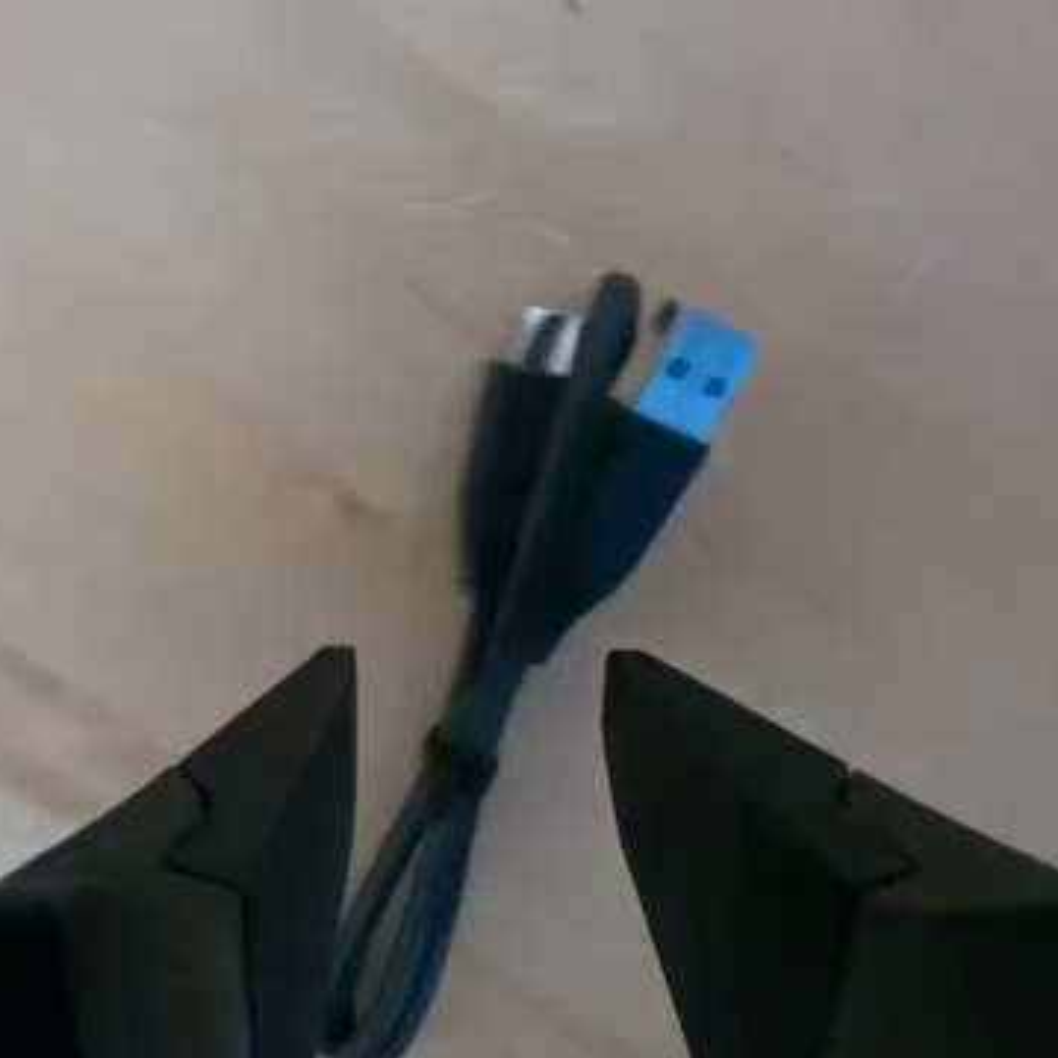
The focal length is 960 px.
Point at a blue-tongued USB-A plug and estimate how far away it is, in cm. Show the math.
Position in the image: (694, 381)
Endpoints: (669, 429), (723, 321)
Apparent size = sqrt((723 - 669)^2 + (429 - 321)^2) = 121 px
True size: about 1.5 cm
Depth = focal length * true size / apparent size = 960 * 1.5 / 121 = 11.9 cm
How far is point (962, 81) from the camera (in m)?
0.106
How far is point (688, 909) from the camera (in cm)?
8.4
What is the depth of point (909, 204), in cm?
10.9
